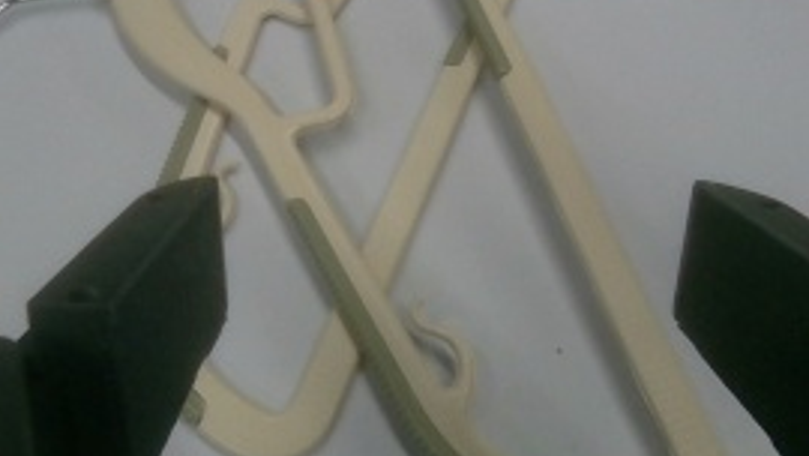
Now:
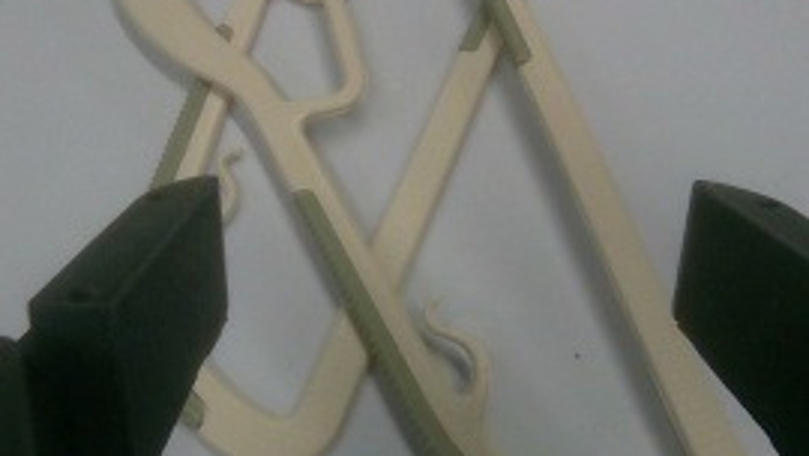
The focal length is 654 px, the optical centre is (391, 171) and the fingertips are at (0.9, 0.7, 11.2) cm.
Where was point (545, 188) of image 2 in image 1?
[527, 192]
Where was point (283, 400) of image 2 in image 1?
[278, 396]
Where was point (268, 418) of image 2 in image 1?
[264, 414]
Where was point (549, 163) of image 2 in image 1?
[531, 169]
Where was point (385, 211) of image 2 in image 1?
[373, 217]
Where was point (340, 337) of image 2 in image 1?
[331, 336]
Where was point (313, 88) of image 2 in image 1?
[304, 103]
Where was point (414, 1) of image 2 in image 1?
[401, 20]
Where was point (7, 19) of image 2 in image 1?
[15, 46]
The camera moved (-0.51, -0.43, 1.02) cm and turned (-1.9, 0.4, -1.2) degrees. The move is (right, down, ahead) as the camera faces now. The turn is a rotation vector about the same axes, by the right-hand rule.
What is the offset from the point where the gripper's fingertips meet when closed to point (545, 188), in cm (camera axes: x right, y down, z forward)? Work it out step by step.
Same point in image 1: (527, 192)
Lens distortion: small
Without the rotation = (527, 192) rotated by (1.9, -0.4, 1.2) degrees = (522, 173)
Parallax in x = 522 - 545 = -23 px
Pixels from centre = 522 - 391 = 131 px
Depth = (focal length * move right - pixels from centre * move ahead) / parallax = (654 * (-0.51) - 131 * 1.02) / (-23) = (-333.54 - 133.62) / (-23) = -467.16 / (-23) = 20.3 cm
Right of the camera = (x - centre x) * depth / focal length = (545 - 391) * 20.3 / 654 = 4.8 cm
Down from the camera = (y - centre y) * depth / focal length = (188 - 171) * 20.3 / 654 = 0.5 cm
Offset = (right, down, depth) - fingertips = (4.8, 0.5, 20.3) - (0.9, 0.7, 11.2) = (3.9, -0.2, 9.1) cm
If I closed now, would that point be between the fingertips? no
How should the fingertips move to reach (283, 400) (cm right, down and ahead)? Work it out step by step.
Same point in image 1: (278, 396)
Lens distortion: small
Without the rotation = (278, 396) rotated by (1.9, -0.4, 1.2) degrees = (270, 370)
Parallax in y = 370 - 400 = -30 px
Pixels from centre = 370 - 171 = 199 px
Depth = (focal length * move down - pixels from centre * move ahead) / parallax = (654 * (-0.43) - 199 * 1.02) / (-30) = (-281.22 - 202.98) / (-30) = -484.2 / (-30) = 16.1 cm
Right of the camera = (x - centre x) * depth / focal length = (283 - 391) * 16.1 / 654 = -2.7 cm
Down from the camera = (y - centre y) * depth / focal length = (400 - 171) * 16.1 / 654 = 5.6 cm
Offset = (right, down, depth) - fingertips = (-2.7, 5.6, 16.1) - (0.9, 0.7, 11.2) = (-3.6, 4.9, 4.9) cm
If I closed now, would that point be between the fingertips? no
